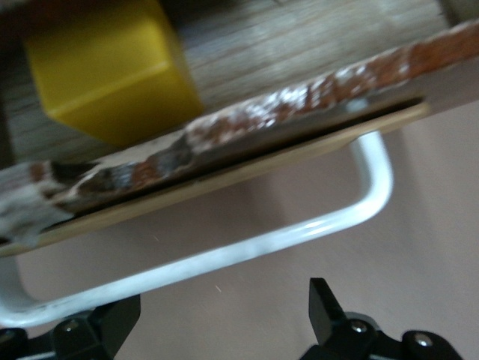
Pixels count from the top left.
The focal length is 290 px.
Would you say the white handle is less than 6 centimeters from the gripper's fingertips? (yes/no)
No.
